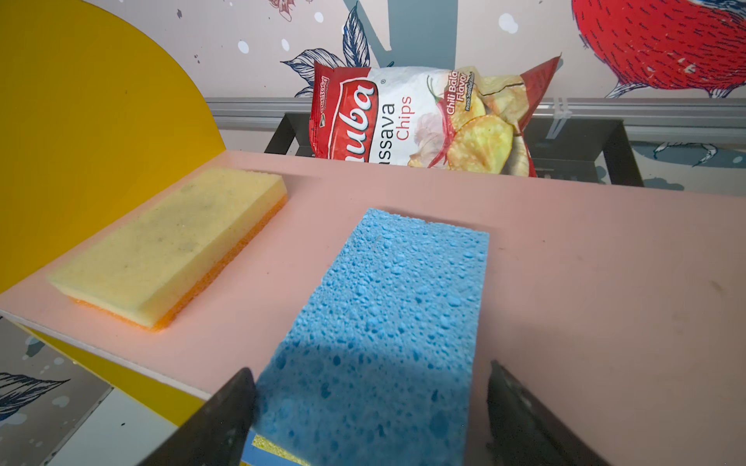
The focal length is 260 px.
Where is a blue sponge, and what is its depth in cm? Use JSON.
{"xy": [363, 384], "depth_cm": 9.3}
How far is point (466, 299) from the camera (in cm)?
11.6
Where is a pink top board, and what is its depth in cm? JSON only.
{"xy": [612, 321], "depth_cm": 12.1}
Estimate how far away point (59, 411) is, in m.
0.494
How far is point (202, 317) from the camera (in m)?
0.134
